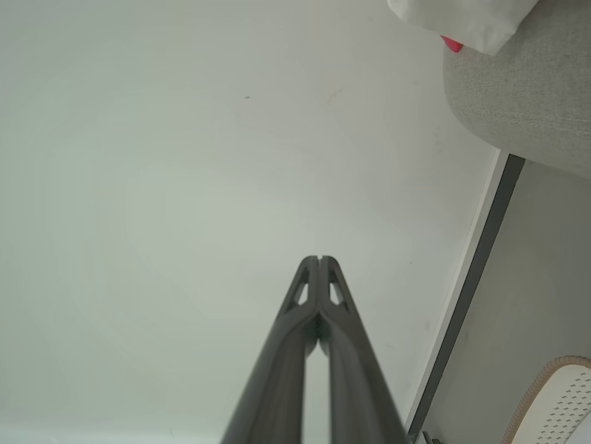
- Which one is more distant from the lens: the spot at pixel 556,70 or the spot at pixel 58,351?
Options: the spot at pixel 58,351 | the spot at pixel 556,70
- the spot at pixel 58,351
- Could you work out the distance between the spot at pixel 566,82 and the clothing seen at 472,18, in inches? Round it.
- 3 inches
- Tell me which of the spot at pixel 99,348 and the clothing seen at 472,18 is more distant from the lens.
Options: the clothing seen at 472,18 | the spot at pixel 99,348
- the spot at pixel 99,348
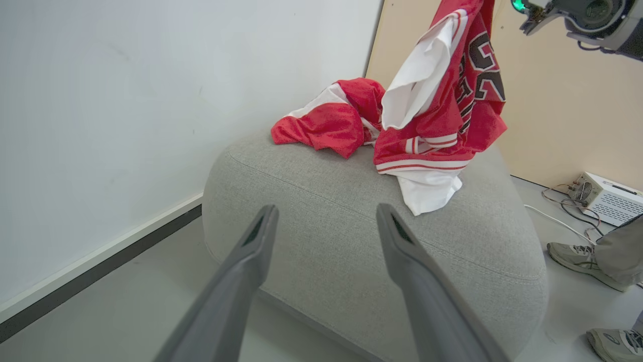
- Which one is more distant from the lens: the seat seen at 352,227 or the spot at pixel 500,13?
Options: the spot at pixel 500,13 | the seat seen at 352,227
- the spot at pixel 500,13
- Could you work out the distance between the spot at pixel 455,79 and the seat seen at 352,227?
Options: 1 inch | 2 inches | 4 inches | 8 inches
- 8 inches
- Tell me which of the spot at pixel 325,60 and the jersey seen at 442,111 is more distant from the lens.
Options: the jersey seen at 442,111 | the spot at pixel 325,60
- the spot at pixel 325,60
